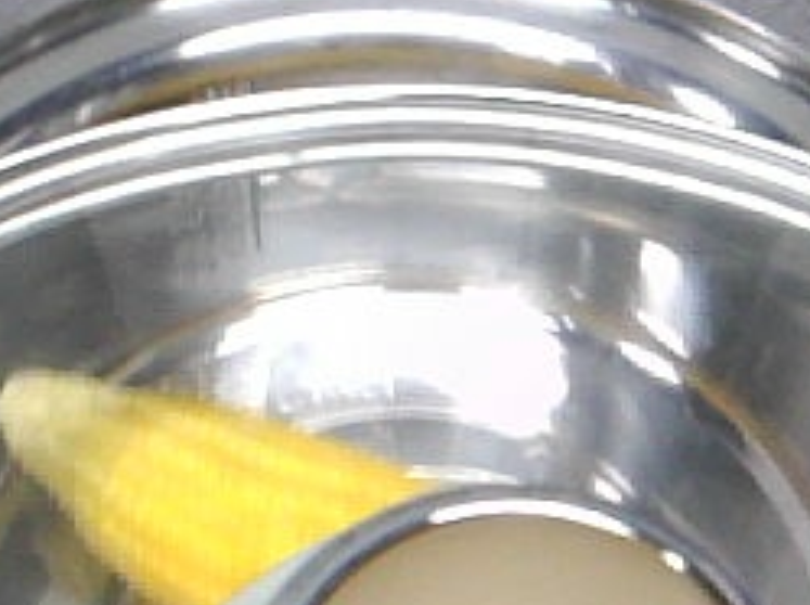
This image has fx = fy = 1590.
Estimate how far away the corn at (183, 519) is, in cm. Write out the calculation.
Real size ≈ 3.9 cm
Opposite edges: (156, 603), (221, 408)
Size in the image = √((221 − 156)² + (603 − 408)²) = 206 px
Distance from the camera = focal length × real size / size in the image = 1590 × 3.9 / 206 = 30.1 cm
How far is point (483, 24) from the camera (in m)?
0.324
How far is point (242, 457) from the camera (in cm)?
30.6
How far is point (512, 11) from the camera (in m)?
0.323
